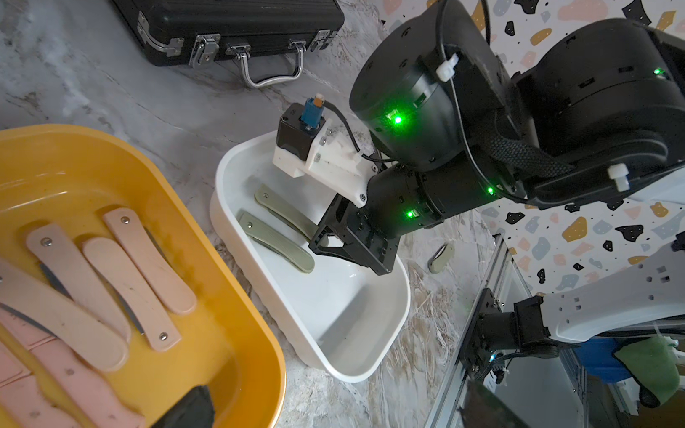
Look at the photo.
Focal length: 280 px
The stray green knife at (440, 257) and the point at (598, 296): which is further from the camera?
The stray green knife at (440, 257).

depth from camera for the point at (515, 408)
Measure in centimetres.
55.0 cm.

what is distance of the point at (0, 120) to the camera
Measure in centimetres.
21.0 cm.

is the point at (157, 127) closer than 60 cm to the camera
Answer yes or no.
Yes.

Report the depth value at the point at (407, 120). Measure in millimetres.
162 mm.

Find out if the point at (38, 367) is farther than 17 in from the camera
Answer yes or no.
No.

